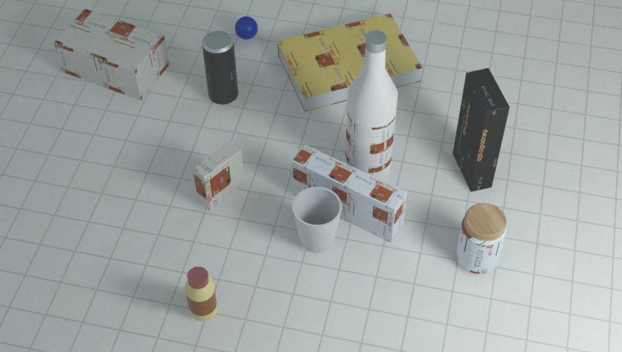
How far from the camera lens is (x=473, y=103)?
4.923 ft

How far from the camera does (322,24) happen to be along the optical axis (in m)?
1.857

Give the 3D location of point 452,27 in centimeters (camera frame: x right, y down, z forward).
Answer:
(26.7, -27.9, 184.9)

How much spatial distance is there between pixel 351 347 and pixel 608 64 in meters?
0.751

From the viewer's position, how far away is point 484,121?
1.470m

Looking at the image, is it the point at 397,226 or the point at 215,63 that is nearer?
the point at 397,226

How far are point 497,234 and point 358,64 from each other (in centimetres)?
46.2

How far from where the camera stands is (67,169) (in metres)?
1.640

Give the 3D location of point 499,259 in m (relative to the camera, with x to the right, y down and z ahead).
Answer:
(0.289, 0.129, 1.510)

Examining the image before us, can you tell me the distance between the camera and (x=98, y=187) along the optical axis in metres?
1.616

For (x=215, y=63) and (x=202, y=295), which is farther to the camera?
(x=215, y=63)

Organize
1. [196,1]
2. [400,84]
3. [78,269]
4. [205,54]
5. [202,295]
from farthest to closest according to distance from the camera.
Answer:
[196,1]
[400,84]
[205,54]
[78,269]
[202,295]

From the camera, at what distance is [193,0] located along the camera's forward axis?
1.901 metres

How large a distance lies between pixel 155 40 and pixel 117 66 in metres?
0.084

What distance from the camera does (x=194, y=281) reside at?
139.2cm

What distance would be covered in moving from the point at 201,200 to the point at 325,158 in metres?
0.214

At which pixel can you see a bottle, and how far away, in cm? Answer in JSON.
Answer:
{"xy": [372, 112], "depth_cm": 146.7}

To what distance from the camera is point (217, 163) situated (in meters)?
1.532
